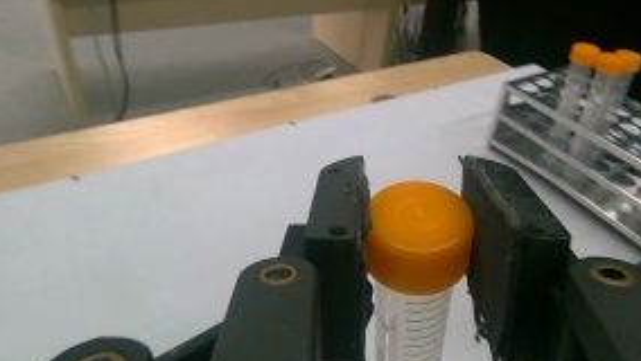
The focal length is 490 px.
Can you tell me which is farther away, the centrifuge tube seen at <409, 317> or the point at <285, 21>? The point at <285, 21>.
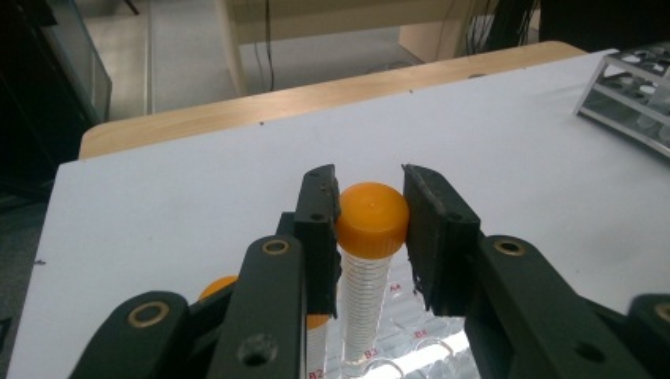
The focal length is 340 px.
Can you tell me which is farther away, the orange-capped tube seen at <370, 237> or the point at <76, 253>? The point at <76, 253>.
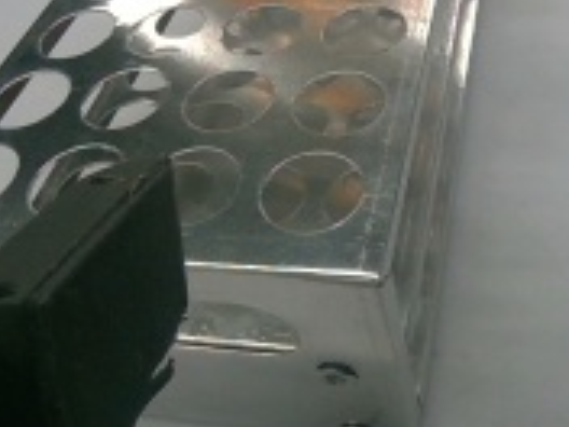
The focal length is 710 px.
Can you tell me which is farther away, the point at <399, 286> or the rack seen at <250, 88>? The rack seen at <250, 88>.
